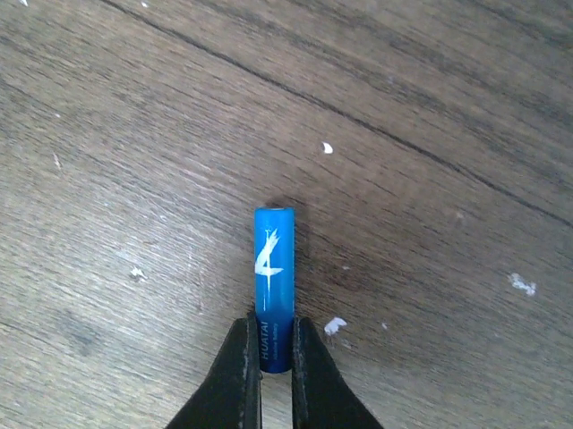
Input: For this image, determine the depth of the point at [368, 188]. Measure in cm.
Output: It's about 9.2 cm away.
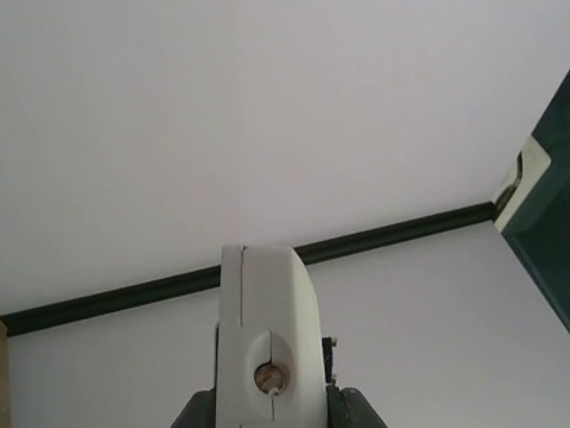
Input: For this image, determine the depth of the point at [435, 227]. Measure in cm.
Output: It's about 108.9 cm away.
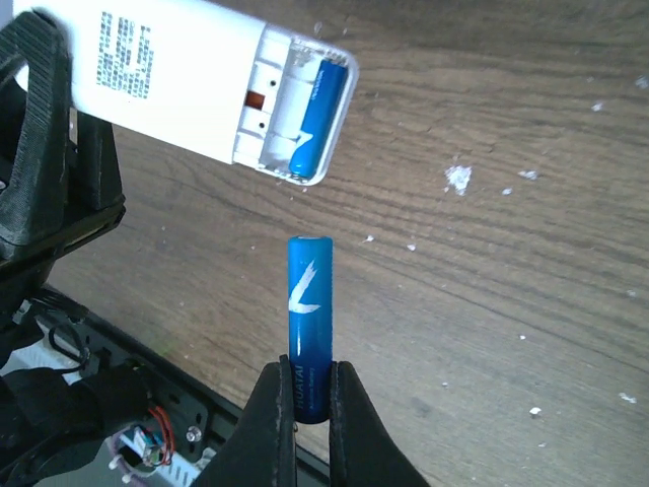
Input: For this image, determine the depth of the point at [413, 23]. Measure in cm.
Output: It's about 28.0 cm away.
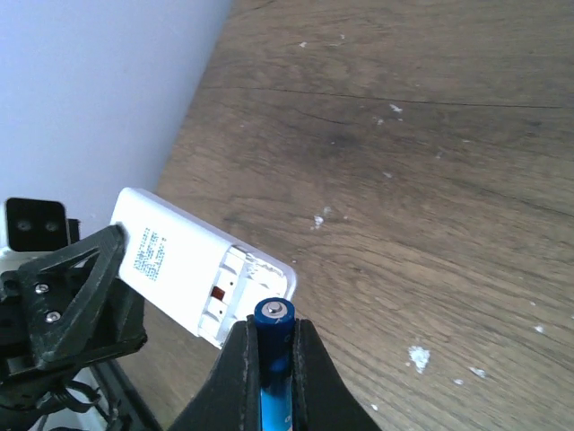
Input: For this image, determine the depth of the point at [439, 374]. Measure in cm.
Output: It's about 27.2 cm away.
